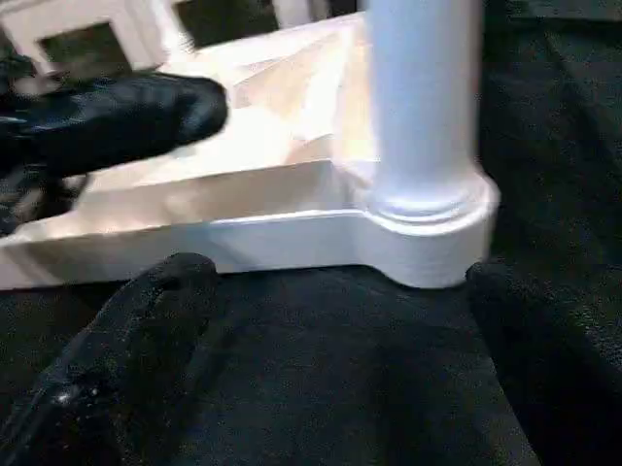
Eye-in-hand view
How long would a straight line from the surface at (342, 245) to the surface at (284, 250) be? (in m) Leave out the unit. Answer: 0.031
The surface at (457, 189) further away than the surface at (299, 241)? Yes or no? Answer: no
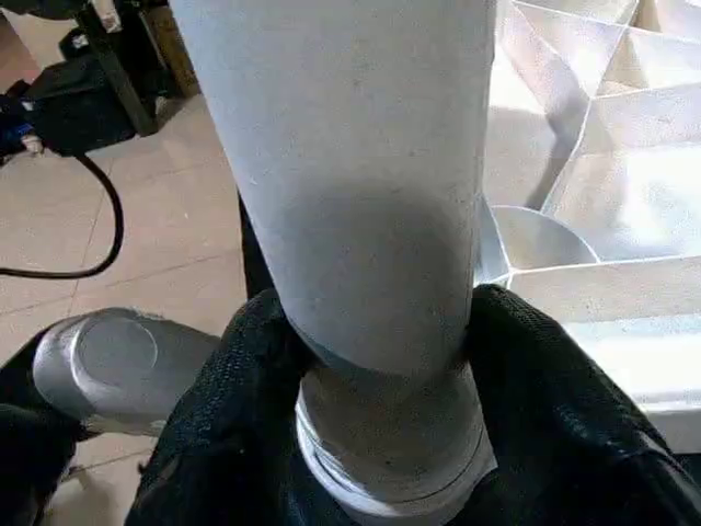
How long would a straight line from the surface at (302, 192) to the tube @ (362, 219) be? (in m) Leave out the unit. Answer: 0.010
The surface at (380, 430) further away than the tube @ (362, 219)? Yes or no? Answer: yes
